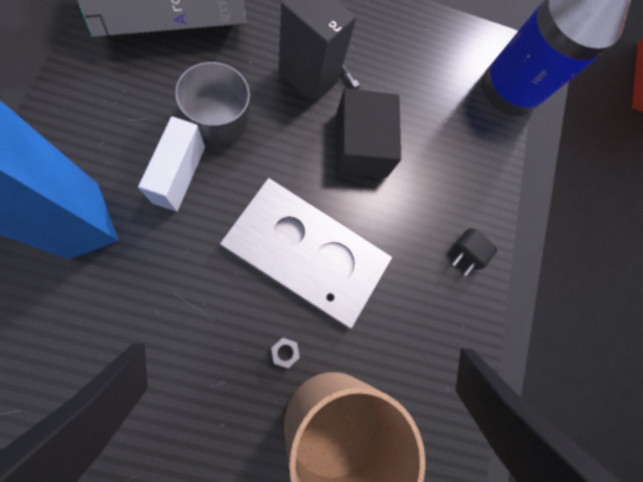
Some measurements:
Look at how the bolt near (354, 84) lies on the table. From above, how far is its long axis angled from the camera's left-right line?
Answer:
59 degrees.
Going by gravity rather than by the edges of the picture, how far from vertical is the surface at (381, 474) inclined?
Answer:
0 degrees.
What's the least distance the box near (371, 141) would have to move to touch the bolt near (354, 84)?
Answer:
22 mm.
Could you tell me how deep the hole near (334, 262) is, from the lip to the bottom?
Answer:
4 mm.
